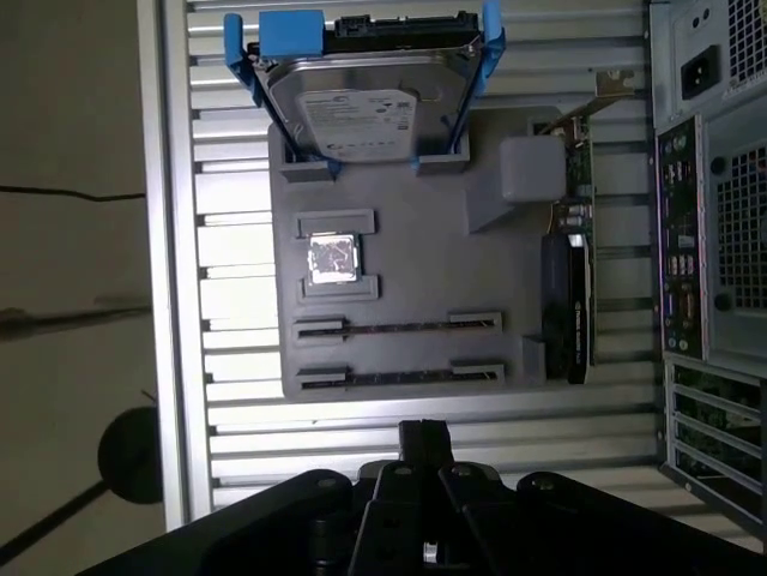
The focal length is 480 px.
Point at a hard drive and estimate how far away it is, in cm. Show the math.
Position in the image: (363, 89)
Edge pixels: (249, 89), (485, 80)
Apparent size = √((485 - 249)² + (89 - 80)²) = 236 px
True size ≈ 11.0 cm
Distance from the camera = focal length · true size / apparent size = 480 · 11.0 / 236 = 22.4 cm
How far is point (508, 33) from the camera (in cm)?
35.1
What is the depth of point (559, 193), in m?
0.210
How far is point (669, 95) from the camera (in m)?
0.338
